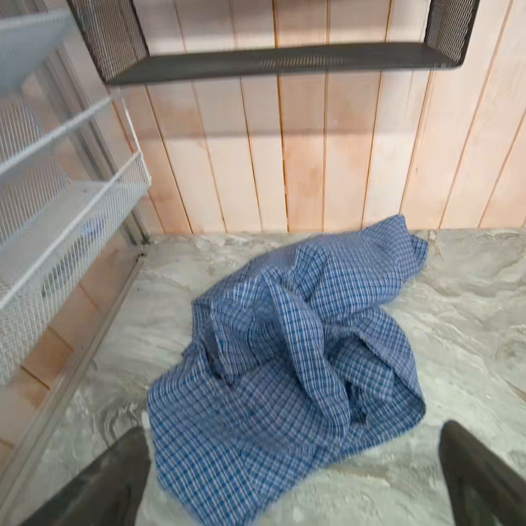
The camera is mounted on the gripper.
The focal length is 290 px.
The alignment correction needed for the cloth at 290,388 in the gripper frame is 0.1 centimetres left and 13.8 centimetres down.
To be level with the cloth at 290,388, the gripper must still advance 14.7 centimetres.
